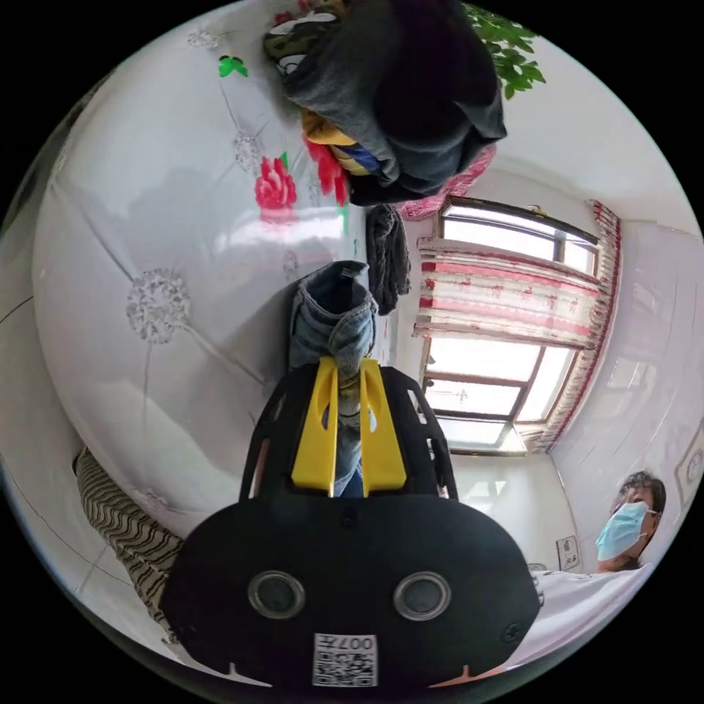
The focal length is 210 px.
[request] Kindly provide the distance between the spot at (251, 235) and the spot at (527, 418). Give it in centimetres. Reply in plain English.
[reply] A straight line from the spot at (251, 235) to the spot at (527, 418) would be 403.7cm long.
[request] Find the distance between the spot at (450, 429) and the camera. Give it in centimetres. Reply in plain English.
[reply] The spot at (450, 429) is at a depth of 303.5cm.
[request] distance from camera to the spot at (251, 235), in centimetres? Reply in plain English.
[reply] The scene depth at the spot at (251, 235) is 14.7cm.
